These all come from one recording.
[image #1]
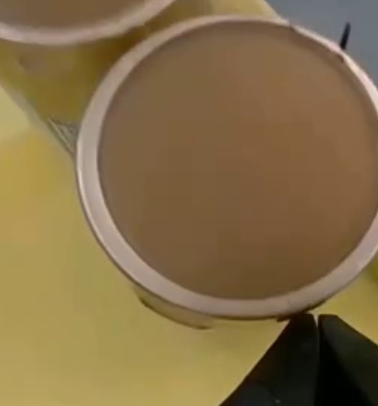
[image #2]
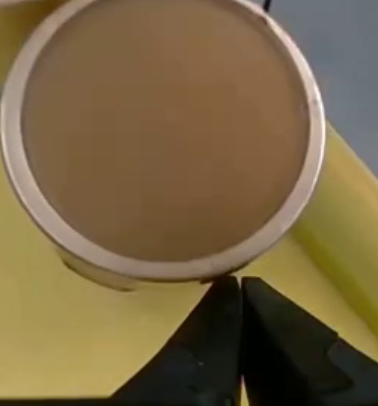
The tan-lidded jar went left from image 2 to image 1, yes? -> no
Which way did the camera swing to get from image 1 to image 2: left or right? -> right
